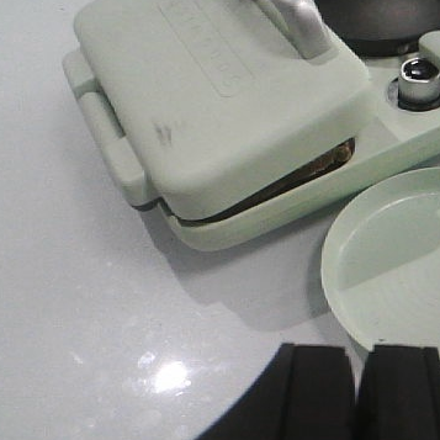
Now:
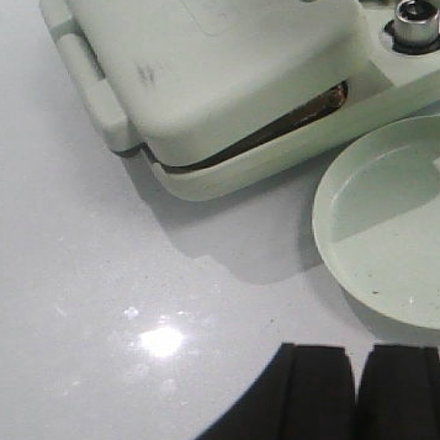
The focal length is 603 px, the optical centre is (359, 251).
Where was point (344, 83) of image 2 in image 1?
[351, 139]
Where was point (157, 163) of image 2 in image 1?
[172, 216]
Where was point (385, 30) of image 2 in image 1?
[390, 87]
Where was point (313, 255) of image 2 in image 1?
[321, 303]
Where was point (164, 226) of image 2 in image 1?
[178, 274]
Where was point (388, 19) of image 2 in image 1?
[393, 77]
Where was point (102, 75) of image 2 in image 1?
[122, 133]
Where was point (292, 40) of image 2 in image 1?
[302, 101]
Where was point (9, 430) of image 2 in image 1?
out of view
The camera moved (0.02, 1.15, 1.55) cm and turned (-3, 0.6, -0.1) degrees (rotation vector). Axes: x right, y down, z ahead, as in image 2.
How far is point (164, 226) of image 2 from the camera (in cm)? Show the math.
In image 1: (178, 274)
Lens distortion: small
With the camera's turn undone = (178, 274) rotated by (3, -0.6, 0.1) degrees = (171, 242)
Shift in y = 242 - 226 = 16 px
Pixels from centre = 242 - 251 = -9 px
Depth = (focal length × move down - pixels from centre × move ahead) / shift = (603 × 1.15 - (-9) × 1.55) / 16 = (693.45 - (-13.95)) / 16 = 707.4 / 16 = 44.2 cm
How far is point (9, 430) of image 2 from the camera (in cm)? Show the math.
In image 1: out of view, so can't triangulate
Depth ≈ 36.6 cm
